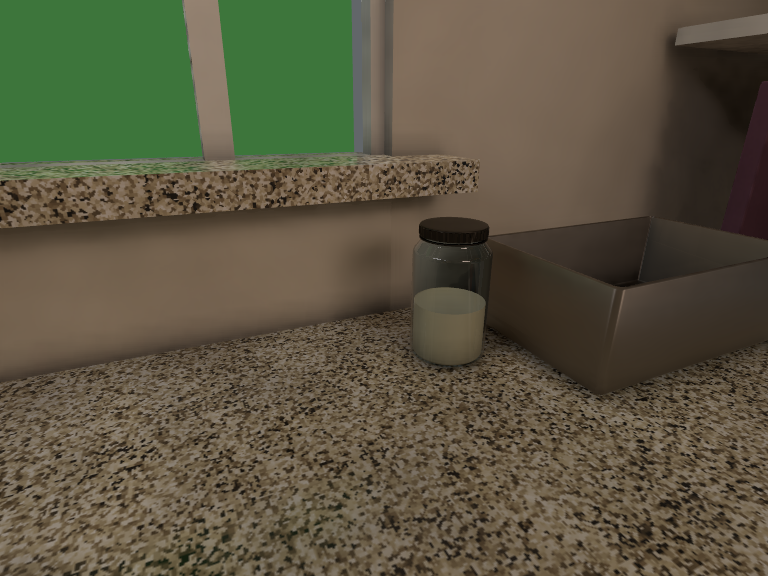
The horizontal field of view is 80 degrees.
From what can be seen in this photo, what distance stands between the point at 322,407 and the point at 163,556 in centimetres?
18.4

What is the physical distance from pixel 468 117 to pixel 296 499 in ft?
1.767

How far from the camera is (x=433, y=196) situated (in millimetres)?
668

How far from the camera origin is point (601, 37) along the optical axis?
0.701m

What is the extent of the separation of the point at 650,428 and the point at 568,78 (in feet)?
1.741

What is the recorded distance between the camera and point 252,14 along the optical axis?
57.5cm

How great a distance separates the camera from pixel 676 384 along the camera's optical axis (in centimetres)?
49.6

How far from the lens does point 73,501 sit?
1.126 feet

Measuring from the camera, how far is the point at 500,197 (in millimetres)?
719

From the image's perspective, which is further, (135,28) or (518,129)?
(518,129)

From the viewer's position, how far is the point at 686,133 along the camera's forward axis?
2.796ft

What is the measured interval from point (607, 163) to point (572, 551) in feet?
2.227

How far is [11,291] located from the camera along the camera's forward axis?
48.7 centimetres

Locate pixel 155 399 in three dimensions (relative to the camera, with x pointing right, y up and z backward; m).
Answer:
(-0.234, -0.114, -0.466)

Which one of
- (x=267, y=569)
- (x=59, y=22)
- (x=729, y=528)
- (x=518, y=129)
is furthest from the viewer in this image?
(x=518, y=129)

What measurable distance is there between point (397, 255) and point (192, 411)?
35.2 centimetres

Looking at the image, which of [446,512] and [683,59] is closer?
[446,512]

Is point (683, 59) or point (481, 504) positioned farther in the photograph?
point (683, 59)

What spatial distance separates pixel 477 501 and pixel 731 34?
76.3 centimetres

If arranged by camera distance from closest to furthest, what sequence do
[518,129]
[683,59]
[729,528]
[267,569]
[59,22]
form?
[267,569]
[729,528]
[59,22]
[518,129]
[683,59]

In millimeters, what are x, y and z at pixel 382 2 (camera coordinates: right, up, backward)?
(-2, 360, -574)

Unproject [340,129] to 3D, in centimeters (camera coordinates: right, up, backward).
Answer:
(-6.4, 23.3, -66.8)

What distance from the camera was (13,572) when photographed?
0.290m
